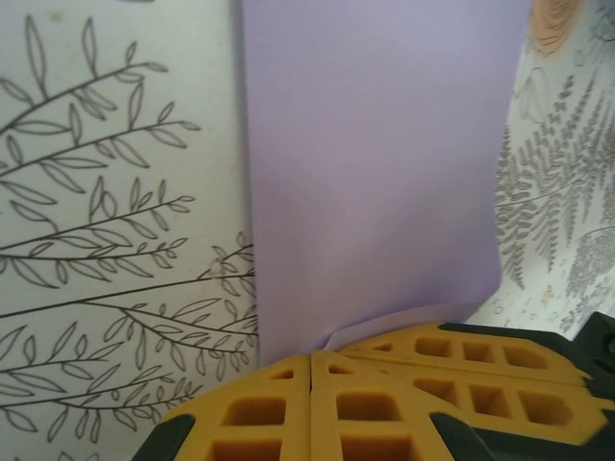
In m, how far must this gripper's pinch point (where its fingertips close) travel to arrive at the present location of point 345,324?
0.019

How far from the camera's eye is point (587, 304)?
0.280 meters

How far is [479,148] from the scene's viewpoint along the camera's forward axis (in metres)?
0.120

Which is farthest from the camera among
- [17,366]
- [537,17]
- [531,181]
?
[531,181]

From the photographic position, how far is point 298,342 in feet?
0.323

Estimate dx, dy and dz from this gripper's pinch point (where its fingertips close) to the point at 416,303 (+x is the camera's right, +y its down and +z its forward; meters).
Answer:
(0.036, -0.010, 0.033)

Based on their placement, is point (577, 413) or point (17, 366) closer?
point (17, 366)

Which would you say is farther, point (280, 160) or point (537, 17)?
point (537, 17)

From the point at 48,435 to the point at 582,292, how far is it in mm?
308

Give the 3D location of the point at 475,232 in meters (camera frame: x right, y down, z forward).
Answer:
(0.062, 0.001, 0.137)

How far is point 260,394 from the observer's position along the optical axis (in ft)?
0.233

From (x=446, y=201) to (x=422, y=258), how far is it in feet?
0.064

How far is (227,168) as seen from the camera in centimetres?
7.1

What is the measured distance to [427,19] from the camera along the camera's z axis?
3.49 inches

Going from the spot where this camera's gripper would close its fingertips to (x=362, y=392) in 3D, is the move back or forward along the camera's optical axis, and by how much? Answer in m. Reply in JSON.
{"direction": "back", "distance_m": 0.023}

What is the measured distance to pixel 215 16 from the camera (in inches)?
2.42

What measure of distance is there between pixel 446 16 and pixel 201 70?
65 millimetres

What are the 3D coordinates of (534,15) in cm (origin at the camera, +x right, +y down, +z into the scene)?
(7.1, -6.6, 11.6)

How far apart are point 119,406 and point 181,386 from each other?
12 millimetres

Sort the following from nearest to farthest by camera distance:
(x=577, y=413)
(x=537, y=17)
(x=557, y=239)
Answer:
(x=577, y=413), (x=537, y=17), (x=557, y=239)

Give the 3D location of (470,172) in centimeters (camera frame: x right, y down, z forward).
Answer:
(5.4, -1.9, 12.1)

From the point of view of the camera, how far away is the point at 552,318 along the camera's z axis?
23.5 centimetres

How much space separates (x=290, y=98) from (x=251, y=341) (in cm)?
5.5

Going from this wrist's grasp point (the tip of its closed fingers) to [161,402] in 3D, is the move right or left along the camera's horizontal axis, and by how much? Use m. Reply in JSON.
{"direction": "left", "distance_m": 0.032}

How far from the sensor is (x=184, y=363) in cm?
8.0

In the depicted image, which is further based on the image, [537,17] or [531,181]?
[531,181]
